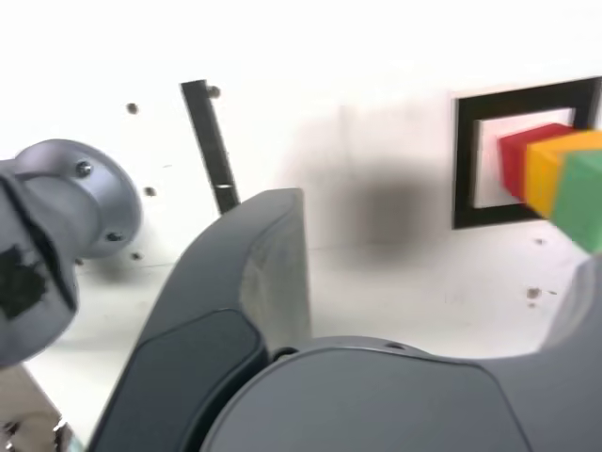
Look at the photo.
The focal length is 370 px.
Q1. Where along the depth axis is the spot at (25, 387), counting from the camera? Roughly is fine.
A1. 64 inches

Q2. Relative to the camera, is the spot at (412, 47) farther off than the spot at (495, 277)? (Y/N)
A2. N

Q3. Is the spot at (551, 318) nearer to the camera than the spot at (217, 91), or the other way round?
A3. the spot at (217, 91)

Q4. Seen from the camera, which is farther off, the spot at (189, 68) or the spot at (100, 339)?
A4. the spot at (100, 339)

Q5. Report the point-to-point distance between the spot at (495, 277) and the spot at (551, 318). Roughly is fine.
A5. 3 inches

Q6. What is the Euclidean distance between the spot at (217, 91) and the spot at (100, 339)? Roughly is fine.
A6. 11 inches

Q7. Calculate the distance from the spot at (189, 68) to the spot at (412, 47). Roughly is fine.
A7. 6 inches

